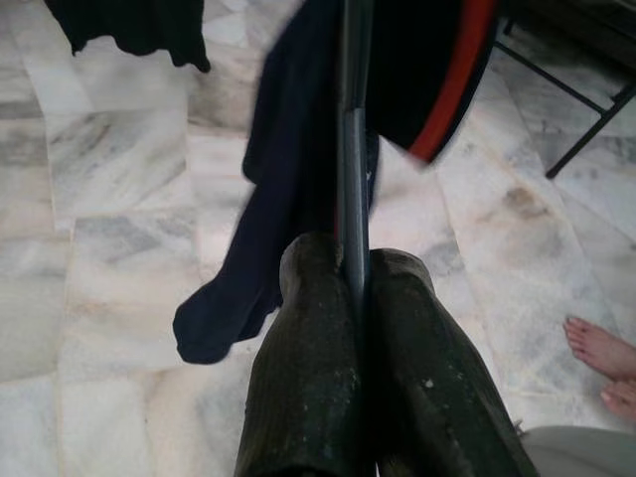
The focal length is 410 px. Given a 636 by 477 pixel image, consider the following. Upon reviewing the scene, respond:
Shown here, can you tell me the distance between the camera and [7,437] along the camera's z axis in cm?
69.9

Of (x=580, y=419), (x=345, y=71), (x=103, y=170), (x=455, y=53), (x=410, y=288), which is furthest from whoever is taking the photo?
(x=103, y=170)

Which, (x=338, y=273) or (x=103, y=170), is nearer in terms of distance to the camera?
(x=338, y=273)

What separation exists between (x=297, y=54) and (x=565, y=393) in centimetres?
94.8

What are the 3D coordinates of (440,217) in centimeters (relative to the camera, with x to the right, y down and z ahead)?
(29.3, -5.3, 99.5)

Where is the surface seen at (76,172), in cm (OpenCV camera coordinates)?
(-57.5, -15.5, 93.1)

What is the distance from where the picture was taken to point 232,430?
0.747 metres

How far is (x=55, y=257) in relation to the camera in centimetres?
84.2

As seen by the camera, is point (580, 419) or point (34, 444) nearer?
point (34, 444)

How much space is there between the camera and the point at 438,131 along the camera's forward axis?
0.142 meters

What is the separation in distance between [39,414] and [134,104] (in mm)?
734

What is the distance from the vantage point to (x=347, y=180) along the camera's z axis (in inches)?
3.43

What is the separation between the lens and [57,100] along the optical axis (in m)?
1.015

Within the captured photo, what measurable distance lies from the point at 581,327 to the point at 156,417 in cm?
89.6

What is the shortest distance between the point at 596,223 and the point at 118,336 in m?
1.163

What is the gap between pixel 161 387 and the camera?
75.6 centimetres

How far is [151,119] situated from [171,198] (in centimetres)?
24.3

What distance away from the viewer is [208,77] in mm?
1102

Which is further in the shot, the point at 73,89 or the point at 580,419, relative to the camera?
the point at 73,89

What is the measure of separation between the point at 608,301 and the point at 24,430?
1.231 meters

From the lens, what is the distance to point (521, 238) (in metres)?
0.990

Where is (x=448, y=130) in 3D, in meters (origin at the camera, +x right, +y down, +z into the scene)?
(0.045, -0.038, 0.142)

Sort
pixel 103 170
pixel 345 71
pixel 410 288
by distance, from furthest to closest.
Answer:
pixel 103 170, pixel 345 71, pixel 410 288
